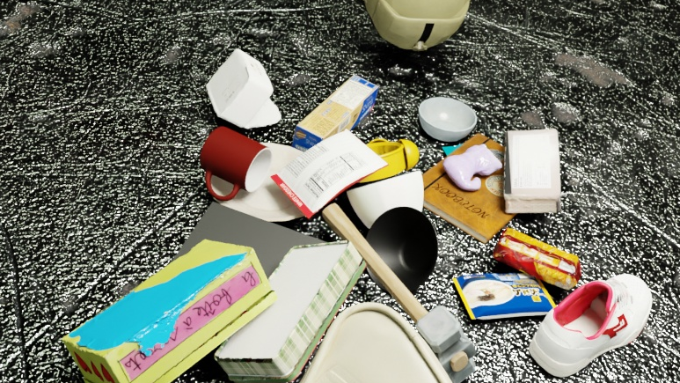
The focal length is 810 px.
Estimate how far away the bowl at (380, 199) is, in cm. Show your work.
Edges: (352, 208), (424, 186)
Actual size ≈ 11.3 cm
Size in the image = √((424 - 352)² + (208 - 186)²) = 75 px
Depth = focal length × actual size / size in the image = 810 × 11.3 / 75 = 122.0 cm
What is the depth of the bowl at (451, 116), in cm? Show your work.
Edges: (418, 119), (477, 119)
Actual size ≈ 10.7 cm
Size in the image = 477 - 418 = 59 px
Depth = focal length × actual size / size in the image = 810 × 10.7 / 59 = 146.9 cm
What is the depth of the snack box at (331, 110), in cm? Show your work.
Edges: (298, 149), (373, 83)
Actual size ≈ 17.4 cm
Size in the image = √((373 - 298)² + (149 - 83)²) = 100 px
Depth = focal length × actual size / size in the image = 810 × 17.4 / 100 = 140.9 cm
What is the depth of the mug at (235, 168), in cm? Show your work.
Edges: (224, 126), (224, 201)
Actual size ≈ 11.2 cm
Size in the image = 201 - 126 = 75 px
Depth = focal length × actual size / size in the image = 810 × 11.2 / 75 = 121.0 cm
